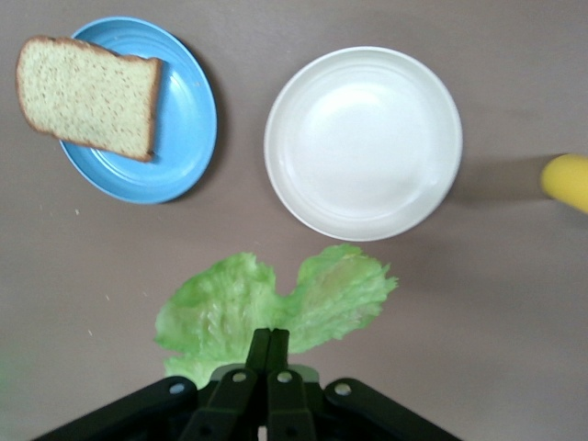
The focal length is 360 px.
[request] ok so point <258, 348> and point <496, 169>, which one is further away from the camera in this shot
Tell me briefly.
[reply] The farther one is point <496, 169>.
[request] ok so point <217, 112> and point <290, 340>, which one is further away from the camera in this shot
Tell me briefly.
[reply] The farther one is point <217, 112>.
[request] ok so point <412, 39> and point <101, 223>, which one is further away from the camera in this shot
Tell me briefly.
[reply] The farther one is point <101, 223>.
[request] Distance of point <533, 201> from camera < 0.2 m?
[reply] No
[request] Please compute the straight-line distance between point <412, 39> and point <496, 169>. Tell me briefly.
[reply] The distance is about 0.162 m.
[request] How far is point <533, 201> to point <258, 348>? Tell me briefly.
[reply] Best guess: 0.369 m.
[request] Point <290, 340> from point <217, 112>, distance? Tell me briefly.
[reply] I get 0.317 m.
